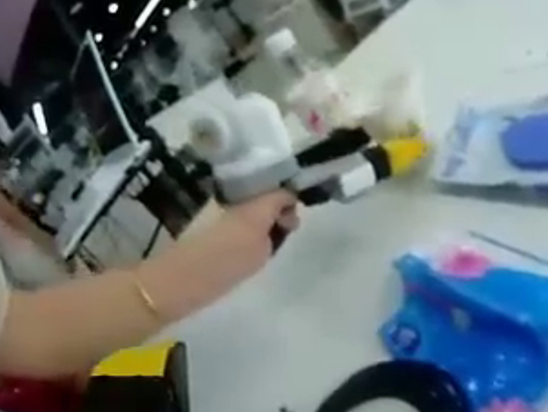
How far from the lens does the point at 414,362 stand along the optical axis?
20.9 centimetres

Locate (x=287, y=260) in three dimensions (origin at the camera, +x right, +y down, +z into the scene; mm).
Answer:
(13, 55, 390)

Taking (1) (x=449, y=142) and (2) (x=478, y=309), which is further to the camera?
(1) (x=449, y=142)

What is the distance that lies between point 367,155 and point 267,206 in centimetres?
9.2

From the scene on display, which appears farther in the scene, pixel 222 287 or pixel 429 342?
pixel 222 287

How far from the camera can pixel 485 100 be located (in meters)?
0.360

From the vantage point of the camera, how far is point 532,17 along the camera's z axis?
43.1cm

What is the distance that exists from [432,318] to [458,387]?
5.2 cm

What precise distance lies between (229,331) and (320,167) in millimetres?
184

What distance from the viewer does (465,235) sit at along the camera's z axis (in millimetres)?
258

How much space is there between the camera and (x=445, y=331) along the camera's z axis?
20.9cm

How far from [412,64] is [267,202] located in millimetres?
402

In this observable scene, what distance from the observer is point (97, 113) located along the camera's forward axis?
75.1cm

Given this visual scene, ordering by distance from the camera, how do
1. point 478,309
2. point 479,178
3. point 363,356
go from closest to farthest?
point 478,309
point 363,356
point 479,178

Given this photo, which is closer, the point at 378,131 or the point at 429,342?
the point at 429,342

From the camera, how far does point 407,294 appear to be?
234 millimetres

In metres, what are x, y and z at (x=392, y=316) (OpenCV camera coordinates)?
(0.076, 0.075, 0.240)

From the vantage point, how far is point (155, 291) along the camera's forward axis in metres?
0.295

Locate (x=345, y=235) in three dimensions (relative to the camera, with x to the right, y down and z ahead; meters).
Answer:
(0.067, 0.027, 0.358)

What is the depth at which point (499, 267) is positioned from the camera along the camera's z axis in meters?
0.213

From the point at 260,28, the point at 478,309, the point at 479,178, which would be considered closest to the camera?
the point at 478,309

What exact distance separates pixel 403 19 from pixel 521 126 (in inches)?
25.97

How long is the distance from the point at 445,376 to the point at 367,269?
12.9 centimetres
